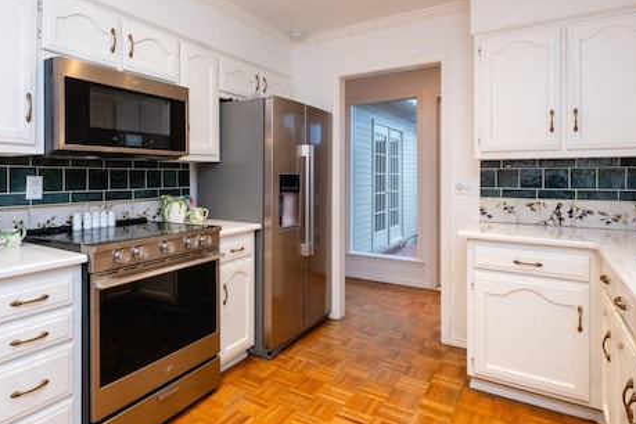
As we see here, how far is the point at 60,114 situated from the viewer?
1761mm

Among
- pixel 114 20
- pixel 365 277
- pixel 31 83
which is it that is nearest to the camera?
pixel 31 83

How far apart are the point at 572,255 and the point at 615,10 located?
1356 millimetres

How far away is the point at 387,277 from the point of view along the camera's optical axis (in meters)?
5.00

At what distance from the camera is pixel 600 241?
2233 mm

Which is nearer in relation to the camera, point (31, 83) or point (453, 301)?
point (31, 83)

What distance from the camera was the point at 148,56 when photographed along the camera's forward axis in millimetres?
2279

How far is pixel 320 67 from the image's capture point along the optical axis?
3.61m

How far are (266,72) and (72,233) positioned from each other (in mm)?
1999

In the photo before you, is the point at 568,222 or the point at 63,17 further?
the point at 568,222

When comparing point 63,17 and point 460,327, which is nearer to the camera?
point 63,17

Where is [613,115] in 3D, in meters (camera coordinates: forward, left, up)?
(2.40, -1.59, 0.53)

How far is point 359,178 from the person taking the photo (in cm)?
519

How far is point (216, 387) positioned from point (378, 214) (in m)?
3.50

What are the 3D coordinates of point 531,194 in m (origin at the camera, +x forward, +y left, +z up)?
(2.90, -1.39, 0.13)

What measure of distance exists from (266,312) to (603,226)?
215 centimetres

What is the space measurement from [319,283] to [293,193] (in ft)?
2.71

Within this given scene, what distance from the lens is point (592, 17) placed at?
2403 mm

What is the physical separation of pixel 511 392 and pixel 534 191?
1242mm

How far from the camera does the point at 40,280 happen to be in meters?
1.53

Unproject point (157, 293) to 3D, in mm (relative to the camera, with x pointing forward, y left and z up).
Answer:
(1983, 776, -386)

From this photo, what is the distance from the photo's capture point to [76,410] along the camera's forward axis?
5.61ft

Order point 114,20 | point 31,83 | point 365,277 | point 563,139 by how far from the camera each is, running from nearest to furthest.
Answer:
point 31,83, point 114,20, point 563,139, point 365,277
